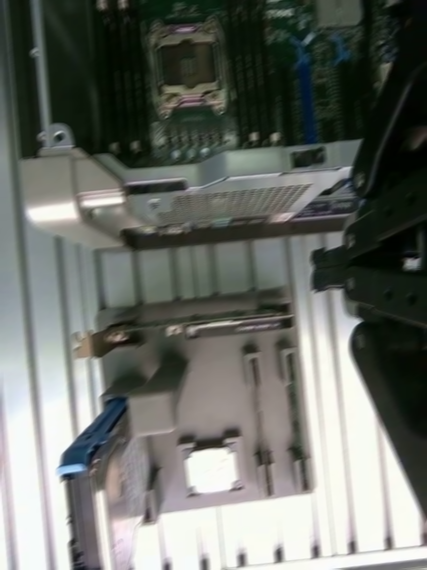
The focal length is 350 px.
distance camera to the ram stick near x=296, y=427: 35 centimetres.
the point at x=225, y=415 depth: 36 centimetres.
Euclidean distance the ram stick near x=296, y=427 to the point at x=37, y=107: 34 centimetres.
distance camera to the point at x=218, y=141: 35 centimetres.
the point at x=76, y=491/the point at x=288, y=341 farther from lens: The point at x=288, y=341.
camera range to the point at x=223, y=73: 35 centimetres.
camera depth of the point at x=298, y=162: 21 centimetres.
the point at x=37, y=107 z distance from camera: 20 centimetres.
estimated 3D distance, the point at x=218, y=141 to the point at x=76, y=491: 32 centimetres.
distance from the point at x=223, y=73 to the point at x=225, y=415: 35 centimetres.
